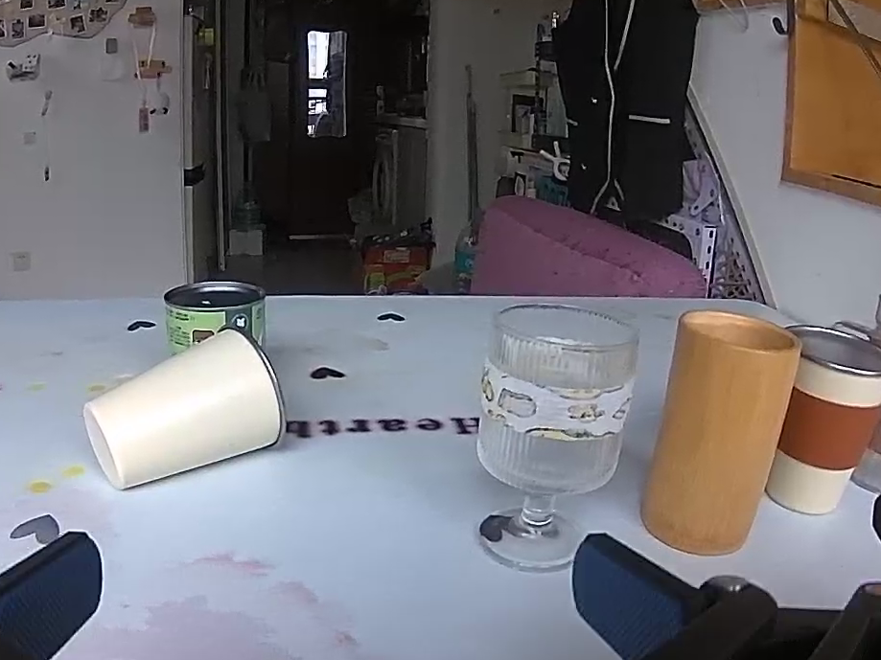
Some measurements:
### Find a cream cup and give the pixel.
<186, 409>

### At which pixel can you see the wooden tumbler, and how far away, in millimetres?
<718, 431>, 322 mm

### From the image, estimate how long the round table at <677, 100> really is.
Can't see any round table.

